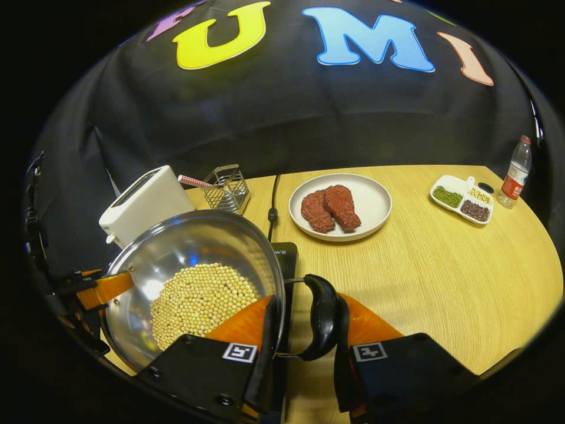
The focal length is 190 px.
How far off is the white toaster at (146, 202) from whoever took this picture?

Somewhere near 296mm.

What depth would a depth sensor at the camera report for the spot at pixel (269, 179)?

Somewhere near 539mm.

Depth of the wooden table at (425, 277) from the viewer?

It's 206mm away.

